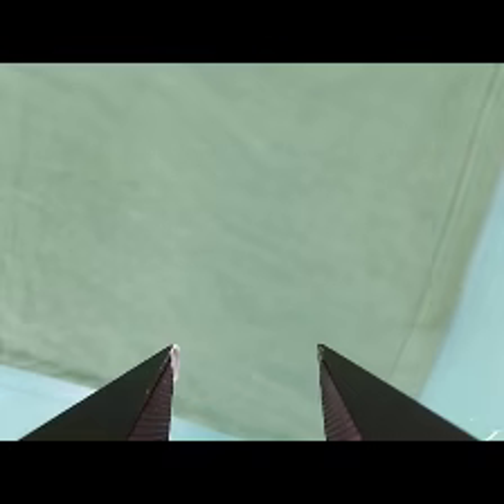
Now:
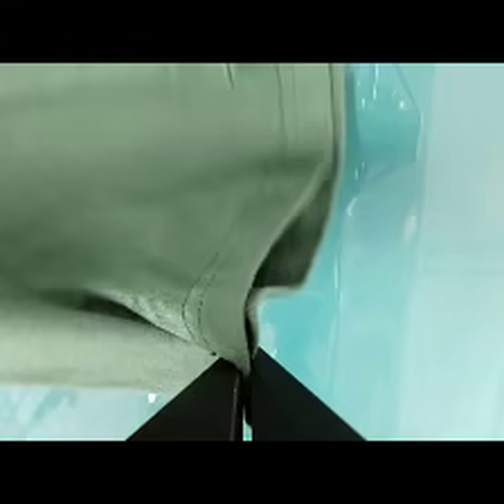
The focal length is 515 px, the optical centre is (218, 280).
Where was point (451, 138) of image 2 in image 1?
out of view
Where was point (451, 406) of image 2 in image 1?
out of view
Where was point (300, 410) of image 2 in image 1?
on the gripper
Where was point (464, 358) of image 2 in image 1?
out of view
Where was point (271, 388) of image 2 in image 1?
on the gripper
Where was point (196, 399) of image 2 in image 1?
on the gripper
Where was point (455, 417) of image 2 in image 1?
out of view
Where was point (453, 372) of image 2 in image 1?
out of view
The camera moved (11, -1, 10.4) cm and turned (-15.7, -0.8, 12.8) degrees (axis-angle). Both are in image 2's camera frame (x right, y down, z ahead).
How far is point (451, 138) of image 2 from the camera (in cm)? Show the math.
Match in image 1: out of view, so can't triangulate
Depth ≈ 24.4 cm
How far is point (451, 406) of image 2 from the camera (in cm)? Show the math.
Match in image 1: out of view, so can't triangulate
Depth ≈ 30.8 cm
